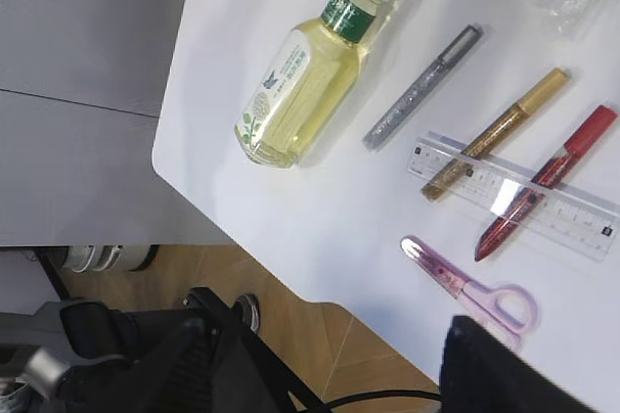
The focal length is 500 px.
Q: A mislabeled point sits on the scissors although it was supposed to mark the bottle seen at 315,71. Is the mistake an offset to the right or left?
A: right
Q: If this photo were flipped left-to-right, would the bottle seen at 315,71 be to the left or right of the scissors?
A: right
